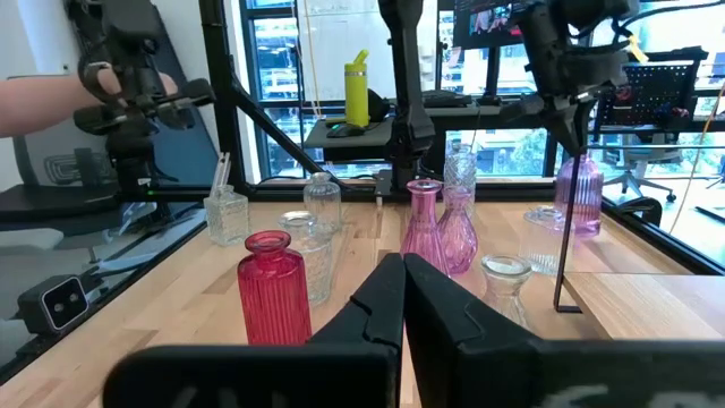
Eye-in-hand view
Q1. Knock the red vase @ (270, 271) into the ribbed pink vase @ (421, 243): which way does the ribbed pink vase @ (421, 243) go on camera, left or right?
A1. Right

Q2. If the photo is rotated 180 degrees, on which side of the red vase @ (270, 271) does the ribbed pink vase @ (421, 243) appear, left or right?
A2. Left

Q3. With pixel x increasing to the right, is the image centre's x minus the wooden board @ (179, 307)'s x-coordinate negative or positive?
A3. Positive

